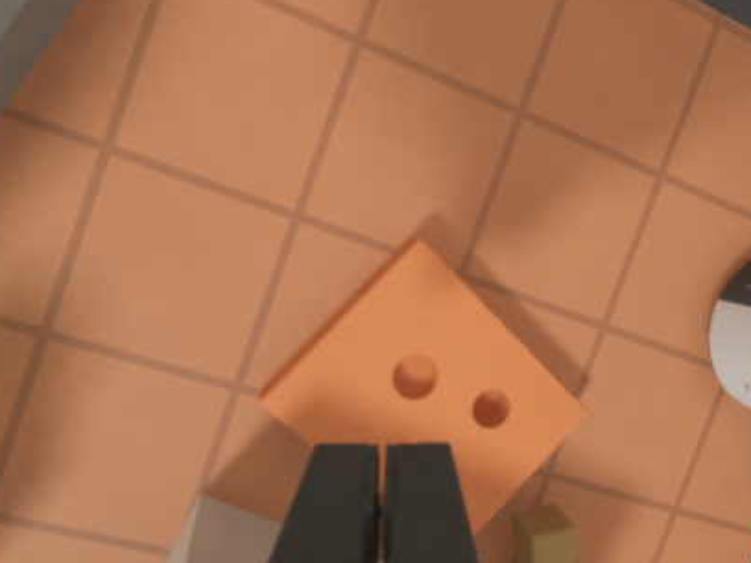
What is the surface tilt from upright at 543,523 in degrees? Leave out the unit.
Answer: 1
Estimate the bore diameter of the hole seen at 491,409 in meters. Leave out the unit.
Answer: 0.01
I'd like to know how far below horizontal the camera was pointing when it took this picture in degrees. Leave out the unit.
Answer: 78
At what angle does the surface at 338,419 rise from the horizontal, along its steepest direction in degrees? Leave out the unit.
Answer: 0
